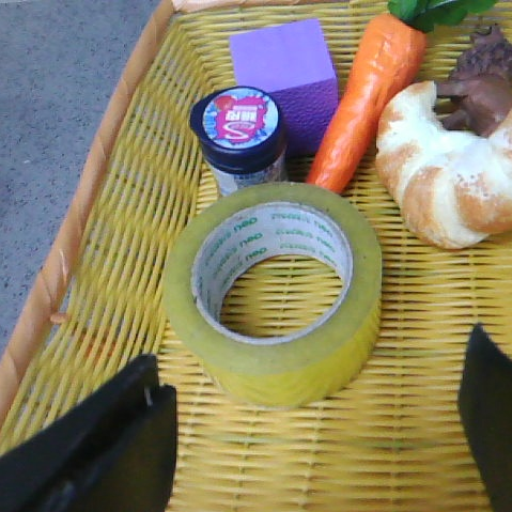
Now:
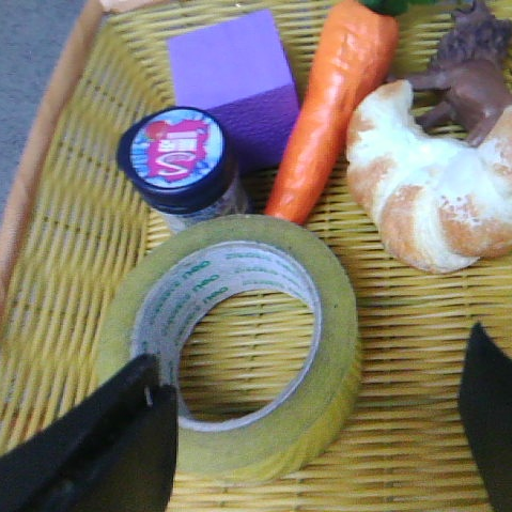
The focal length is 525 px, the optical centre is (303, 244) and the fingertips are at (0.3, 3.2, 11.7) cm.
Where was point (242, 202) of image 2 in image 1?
[284, 177]
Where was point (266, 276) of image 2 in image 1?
[302, 240]
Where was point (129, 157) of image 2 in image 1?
[202, 122]
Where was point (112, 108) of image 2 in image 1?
[175, 92]
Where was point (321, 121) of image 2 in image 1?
[357, 112]
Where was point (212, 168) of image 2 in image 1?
[269, 135]
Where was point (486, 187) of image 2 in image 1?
[495, 168]
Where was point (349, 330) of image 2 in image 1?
[375, 277]
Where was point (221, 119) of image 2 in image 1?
[275, 101]
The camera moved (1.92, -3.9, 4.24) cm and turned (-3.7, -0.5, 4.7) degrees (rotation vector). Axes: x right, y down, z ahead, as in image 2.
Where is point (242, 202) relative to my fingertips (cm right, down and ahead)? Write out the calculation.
Match in image 1: (284, 177)
Lens distortion: small
Without the rotation = (284, 177) rotated by (3.7, 0.5, -4.7) degrees = (282, 144)
Disparity in y = 144 − 202 = -58 px
Pixels from centre = 144 − 244 = -100 px
Depth = (focal length × move down − pixels from centre × move ahead) / disparity = (525 × (-3.9) − (-100) × 4.24) / (-58) = (-2047.5 − (-424)) / (-58) = -1623.5 / (-58) = 28.0 cm
Right of the camera = (x − centre x) × depth / focal length = (242 − 303) × 28.0 / 525 = -3.3 cm
Down from the camera = (y − centre y) × depth / focal length = (202 − 244) × 28.0 / 525 = -2.2 cm
From the fingertips = (right, down, depth) − fingertips = (-3.3, -2.2, 28.0) − (0.3, 3.2, 11.7) = (-3.6, -5.4, 16.3) cm
Between the fingers? no
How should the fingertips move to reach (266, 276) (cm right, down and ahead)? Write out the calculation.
Match in image 1: (302, 240)
Lens distortion: small
Without the rotation = (302, 240) rotated by (3.7, 0.5, -4.7) degrees = (305, 206)
Disparity in y = 206 − 276 = -70 px
Pixels from centre = 206 − 244 = -38 px
Depth = (focal length × move down − pixels from centre × move ahead) / disparity = (525 × (-3.9) − (-38) × 4.24) / (-70) = (-2047.5 − (-161.12)) / (-70) = -1886.38 / (-70) = 26.9 cm
Right of the camera = (x − centre x) × depth / focal length = (266 − 303) × 26.9 / 525 = -1.9 cm
Down from the camera = (y − centre y) × depth / focal length = (276 − 244) × 26.9 / 525 = 1.6 cm
From the fingertips = (right, down, depth) − fingertips = (-1.9, 1.6, 26.9) − (0.3, 3.2, 11.7) = (-2.2, -1.6, 15.2) cm
Between the fingers? no
